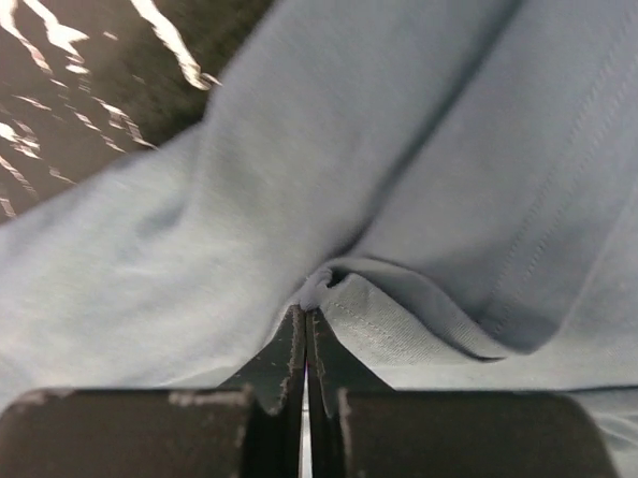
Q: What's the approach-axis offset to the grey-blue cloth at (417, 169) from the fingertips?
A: 2.4 cm
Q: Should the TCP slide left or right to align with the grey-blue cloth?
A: right
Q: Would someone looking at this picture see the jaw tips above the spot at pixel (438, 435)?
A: yes
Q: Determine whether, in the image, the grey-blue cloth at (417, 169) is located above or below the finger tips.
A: above
